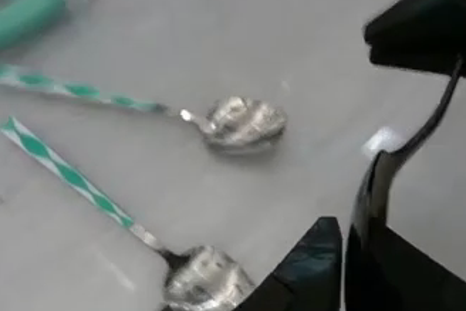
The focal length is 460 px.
Operator: Find the gripper displacement, left-right and up-down in the camera view, that aligns it with the teal handle at column 29, row 14.
Robot: 17.4 centimetres left; 4.3 centimetres up
Operator: How far forward until the jaws are level with the teal handle at column 29, row 14?
Robot: 19.5 centimetres
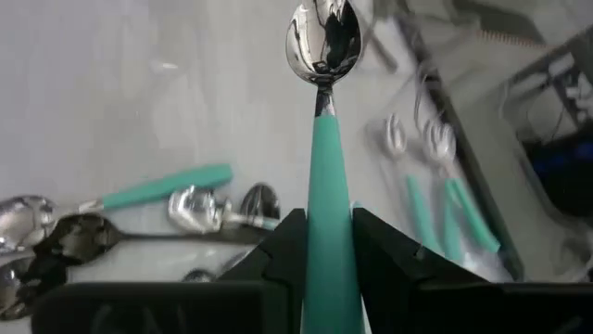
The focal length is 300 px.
Operator: How far forward until the jaws are level with the spoon at column 324, row 38?
Robot: 5.9 centimetres
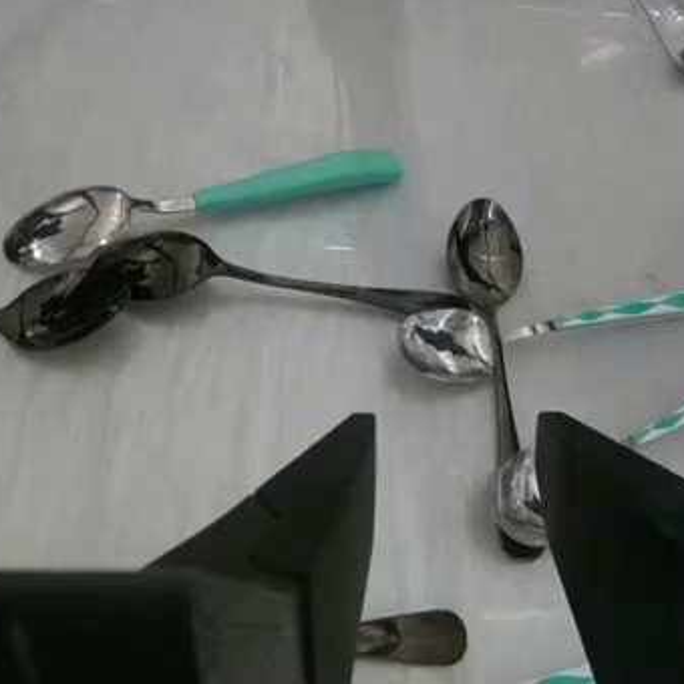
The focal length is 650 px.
Operator: How far forward until the jaws are level with the dark spoon at column 73, row 300?
Robot: 14.9 centimetres
